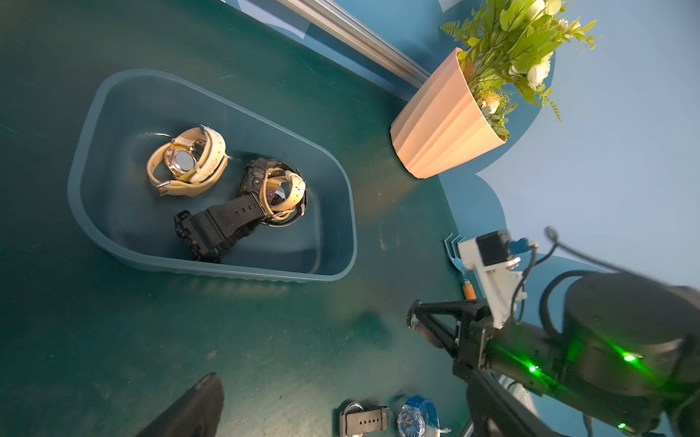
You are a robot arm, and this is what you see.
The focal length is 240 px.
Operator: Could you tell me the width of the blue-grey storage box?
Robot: 162 millimeters
